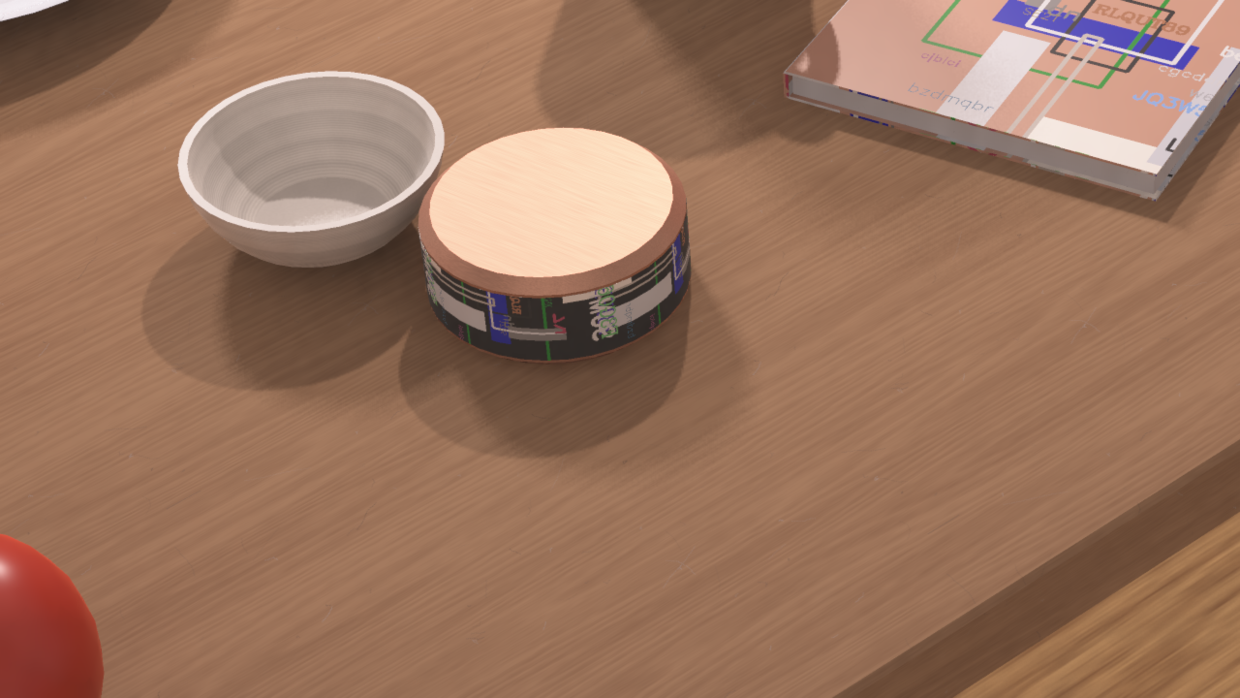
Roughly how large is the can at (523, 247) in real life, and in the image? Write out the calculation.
True size ≈ 8.3 cm
Opposite edges: (422, 255), (688, 236)
Size in pixels = √((688 − 422)² + (255 − 236)²) = 267 px
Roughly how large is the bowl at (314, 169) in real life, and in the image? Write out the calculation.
True size ≈ 8.5 cm
Opposite edges: (178, 169), (439, 169)
Size in pixels = 439 − 178 = 261 px
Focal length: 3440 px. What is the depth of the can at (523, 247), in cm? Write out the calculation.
Depth = focal length × true size / size in pixels = 3440 × 8.3 / 267 = 106.9 cm
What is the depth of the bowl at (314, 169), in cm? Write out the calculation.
Depth = focal length × true size / size in pixels = 3440 × 8.5 / 261 = 112.0 cm
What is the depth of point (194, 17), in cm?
123.8
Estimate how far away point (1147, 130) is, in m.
1.128
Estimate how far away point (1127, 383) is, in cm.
104.9
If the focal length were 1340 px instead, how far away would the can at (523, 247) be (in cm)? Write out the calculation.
Depth = focal length × true size / size in pixels = 1340 × 8.3 / 267 = 41.7 cm
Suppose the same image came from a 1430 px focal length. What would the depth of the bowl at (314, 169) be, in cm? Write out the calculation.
Depth = focal length × true size / size in pixels = 1430 × 8.5 / 261 = 46.6 cm
